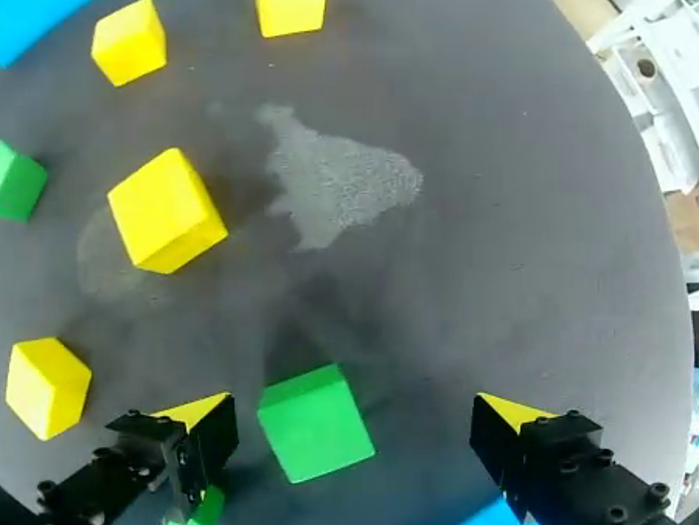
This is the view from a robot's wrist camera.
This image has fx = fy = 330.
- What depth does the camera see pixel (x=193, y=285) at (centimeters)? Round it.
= 12
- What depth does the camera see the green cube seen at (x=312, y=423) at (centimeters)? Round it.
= 9
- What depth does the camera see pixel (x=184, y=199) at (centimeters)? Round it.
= 9
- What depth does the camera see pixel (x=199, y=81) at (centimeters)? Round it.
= 13
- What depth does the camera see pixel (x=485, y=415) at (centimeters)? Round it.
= 10
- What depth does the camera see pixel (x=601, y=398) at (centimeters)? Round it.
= 13
